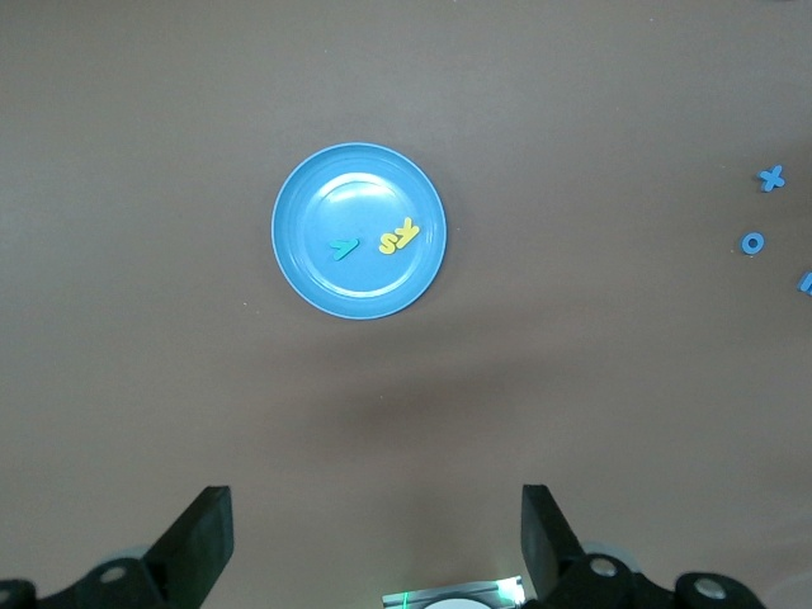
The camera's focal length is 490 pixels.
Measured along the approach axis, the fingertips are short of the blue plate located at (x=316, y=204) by 414 millimeters.
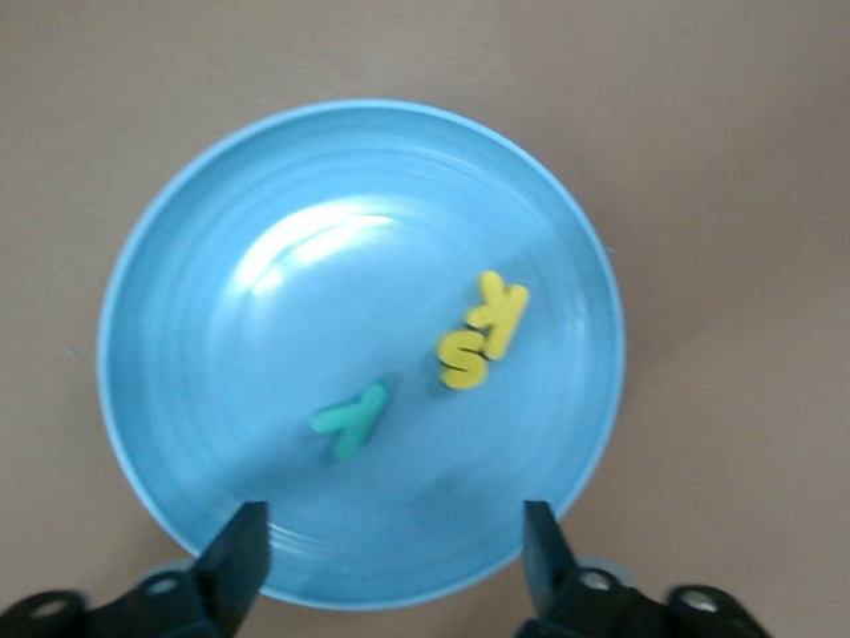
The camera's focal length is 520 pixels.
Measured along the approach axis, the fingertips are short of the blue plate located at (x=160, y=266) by 26 millimeters.
